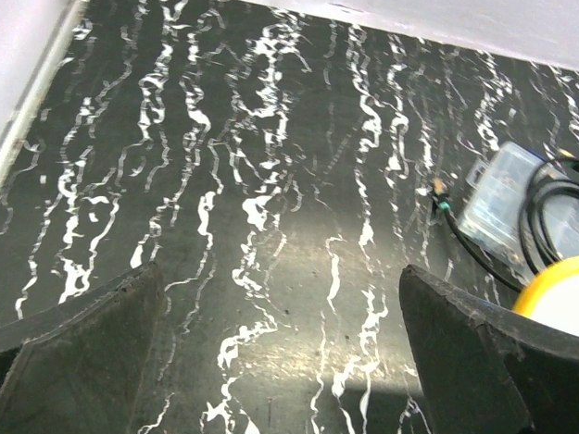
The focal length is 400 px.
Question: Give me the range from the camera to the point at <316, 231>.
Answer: roughly 436 millimeters

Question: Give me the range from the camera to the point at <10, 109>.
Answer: roughly 444 millimeters

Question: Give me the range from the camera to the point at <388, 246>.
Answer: roughly 444 millimeters

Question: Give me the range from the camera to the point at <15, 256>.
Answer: roughly 367 millimeters

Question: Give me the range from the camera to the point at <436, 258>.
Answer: roughly 447 millimeters

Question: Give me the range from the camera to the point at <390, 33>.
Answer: roughly 617 millimeters

